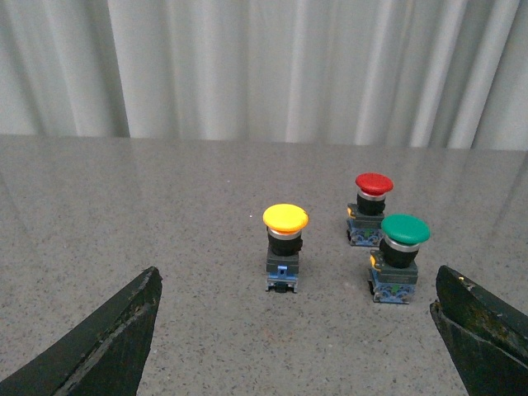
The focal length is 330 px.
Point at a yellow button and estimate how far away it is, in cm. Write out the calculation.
Pixel: (283, 218)
Edges: (263, 218), (308, 218)
Size in pixels = 308 - 263 = 45 px
Physical size ≈ 3.8 cm
Distance from the camera = focal length · physical size / size in pixels = 330 · 3.8 / 45 = 27.9 cm
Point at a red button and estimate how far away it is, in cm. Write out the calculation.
Pixel: (373, 183)
Edges: (356, 184), (393, 184)
Size in pixels = 393 - 356 = 37 px
Physical size ≈ 3.7 cm
Distance from the camera = focal length · physical size / size in pixels = 330 · 3.7 / 37 = 33.0 cm
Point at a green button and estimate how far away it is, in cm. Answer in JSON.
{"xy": [404, 228], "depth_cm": 26.5}
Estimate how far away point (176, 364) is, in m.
0.240
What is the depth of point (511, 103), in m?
0.621
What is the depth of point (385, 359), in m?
0.246
